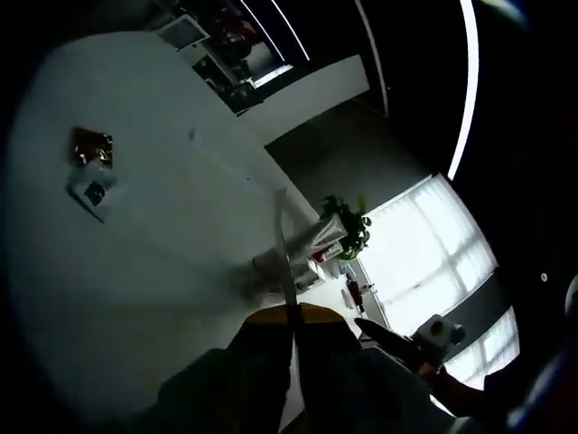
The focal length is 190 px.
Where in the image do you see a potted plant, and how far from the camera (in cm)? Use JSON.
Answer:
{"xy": [348, 221], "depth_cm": 102.4}

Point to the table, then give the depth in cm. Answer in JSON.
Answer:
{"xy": [153, 253], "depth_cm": 17.0}

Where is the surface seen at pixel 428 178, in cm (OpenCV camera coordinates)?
(207.8, -59.2, 233.4)

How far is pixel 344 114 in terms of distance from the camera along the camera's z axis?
343.6 centimetres

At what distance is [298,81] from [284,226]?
8.268ft

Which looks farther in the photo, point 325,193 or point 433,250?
point 325,193

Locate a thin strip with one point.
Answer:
(283, 250)

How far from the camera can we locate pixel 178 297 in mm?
172

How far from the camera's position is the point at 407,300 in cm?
191.0

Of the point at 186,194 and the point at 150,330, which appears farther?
the point at 186,194

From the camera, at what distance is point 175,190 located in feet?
0.84

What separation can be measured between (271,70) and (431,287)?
6540 mm

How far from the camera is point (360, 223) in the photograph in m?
1.02

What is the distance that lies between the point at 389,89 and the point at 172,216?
11.186 feet

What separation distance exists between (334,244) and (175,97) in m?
0.54

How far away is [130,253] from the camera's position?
0.14 meters

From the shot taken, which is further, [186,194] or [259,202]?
[259,202]

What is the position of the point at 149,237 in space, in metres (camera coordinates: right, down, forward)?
(-0.165, 0.023, 0.174)

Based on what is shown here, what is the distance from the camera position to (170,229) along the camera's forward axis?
212 mm

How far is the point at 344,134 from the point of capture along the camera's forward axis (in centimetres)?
323.1
